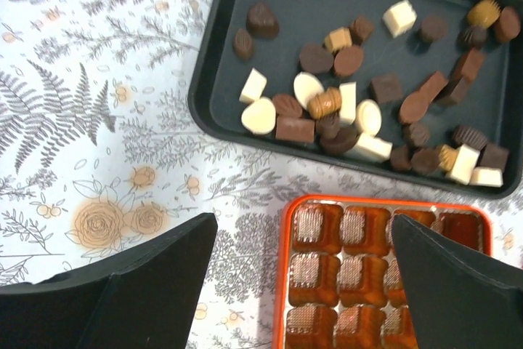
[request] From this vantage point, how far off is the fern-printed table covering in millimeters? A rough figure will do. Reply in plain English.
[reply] About 284 mm.
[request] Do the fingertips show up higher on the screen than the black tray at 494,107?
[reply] No.
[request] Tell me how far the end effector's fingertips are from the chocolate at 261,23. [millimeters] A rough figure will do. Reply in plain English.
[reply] My estimate: 231 mm.
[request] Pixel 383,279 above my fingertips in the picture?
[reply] No.
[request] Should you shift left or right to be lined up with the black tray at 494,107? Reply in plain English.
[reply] Right, that's it.
